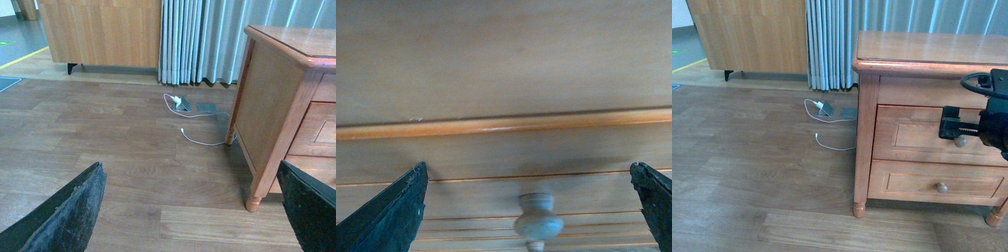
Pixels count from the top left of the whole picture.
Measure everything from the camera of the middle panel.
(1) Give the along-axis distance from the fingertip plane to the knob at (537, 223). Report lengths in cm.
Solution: 0.8 cm
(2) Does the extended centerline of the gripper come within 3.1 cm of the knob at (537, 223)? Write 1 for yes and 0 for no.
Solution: 0
